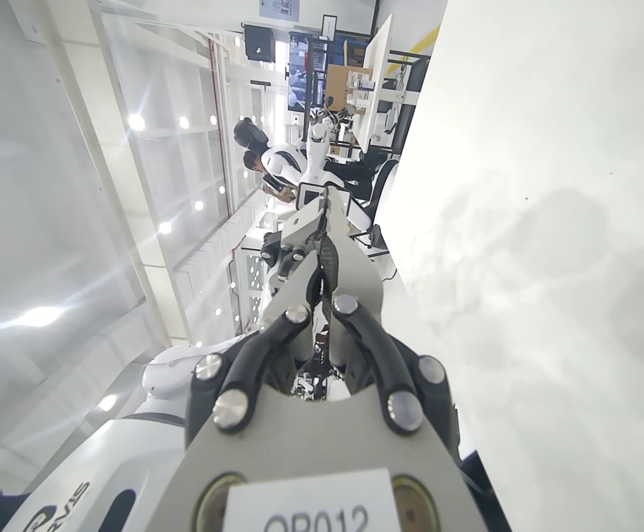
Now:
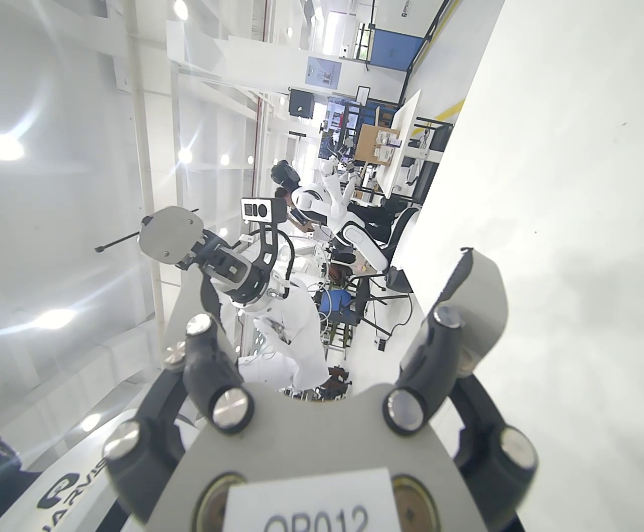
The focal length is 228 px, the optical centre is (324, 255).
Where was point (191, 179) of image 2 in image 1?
[149, 149]
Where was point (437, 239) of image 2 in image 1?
[412, 202]
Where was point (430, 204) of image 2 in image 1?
[404, 162]
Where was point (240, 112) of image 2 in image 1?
[190, 61]
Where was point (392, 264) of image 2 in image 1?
[375, 222]
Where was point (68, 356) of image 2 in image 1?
[66, 350]
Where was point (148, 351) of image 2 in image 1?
[147, 333]
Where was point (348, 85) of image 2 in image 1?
[311, 16]
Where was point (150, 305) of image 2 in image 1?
[138, 289]
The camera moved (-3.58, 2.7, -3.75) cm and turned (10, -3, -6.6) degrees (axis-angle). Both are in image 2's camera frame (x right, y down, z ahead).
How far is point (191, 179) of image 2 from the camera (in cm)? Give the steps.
Match in image 1: (149, 149)
Lens distortion: small
Without the rotation = (149, 149) rotated by (-10, 3, 6.6) degrees = (188, 180)
Parallax in x = 188 - 191 = -3 px, too small to triangulate
Depth by eye ~ 406.1 cm
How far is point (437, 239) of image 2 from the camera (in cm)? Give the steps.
Match in image 1: (412, 202)
Lens distortion: small
Without the rotation = (412, 202) rotated by (-10, 3, 6.6) degrees = (427, 253)
Parallax in y = 253 - 239 = 14 px
Pixels from centre = 253 - 255 = -2 px
Depth = (focal length * move down - pixels from centre * move ahead) / parallax = (228 * 2.7 - (-2) * (-3.75)) / 14 = (615.6 - 7.5) / 14 = 608.1 / 14 = 43.4 cm
